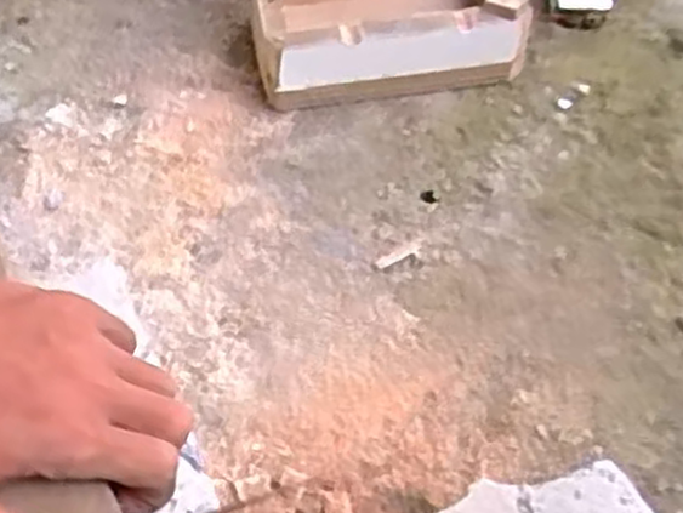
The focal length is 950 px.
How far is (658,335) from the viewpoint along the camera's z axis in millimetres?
554

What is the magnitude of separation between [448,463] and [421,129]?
0.723ft

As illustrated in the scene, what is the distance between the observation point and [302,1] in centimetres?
65.4

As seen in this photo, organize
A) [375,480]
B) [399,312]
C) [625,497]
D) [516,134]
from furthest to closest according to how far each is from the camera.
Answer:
[516,134] > [399,312] > [375,480] > [625,497]

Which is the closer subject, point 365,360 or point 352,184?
point 365,360

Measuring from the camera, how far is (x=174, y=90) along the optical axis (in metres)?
0.636

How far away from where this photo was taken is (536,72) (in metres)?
0.659

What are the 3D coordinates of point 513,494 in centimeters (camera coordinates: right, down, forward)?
(7.1, 10.0, 42.1)

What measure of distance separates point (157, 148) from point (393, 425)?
0.234m

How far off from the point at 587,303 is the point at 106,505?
0.997 feet

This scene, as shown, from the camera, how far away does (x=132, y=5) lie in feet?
2.249

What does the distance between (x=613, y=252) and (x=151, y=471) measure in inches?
12.84

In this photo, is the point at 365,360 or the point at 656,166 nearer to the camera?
the point at 365,360

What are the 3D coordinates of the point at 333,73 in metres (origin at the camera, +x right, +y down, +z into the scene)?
(-0.006, -0.117, 0.606)

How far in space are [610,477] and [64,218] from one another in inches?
13.31

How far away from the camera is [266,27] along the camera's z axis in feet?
1.932

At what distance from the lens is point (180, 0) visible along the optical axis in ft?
2.276

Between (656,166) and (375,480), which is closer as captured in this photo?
(375,480)

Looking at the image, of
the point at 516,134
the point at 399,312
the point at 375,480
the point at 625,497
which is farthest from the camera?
the point at 516,134

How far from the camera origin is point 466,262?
0.571 meters

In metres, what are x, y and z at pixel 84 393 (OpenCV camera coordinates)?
(-0.102, 0.055, 0.371)

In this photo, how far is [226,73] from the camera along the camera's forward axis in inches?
25.40

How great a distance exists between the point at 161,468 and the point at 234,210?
236mm
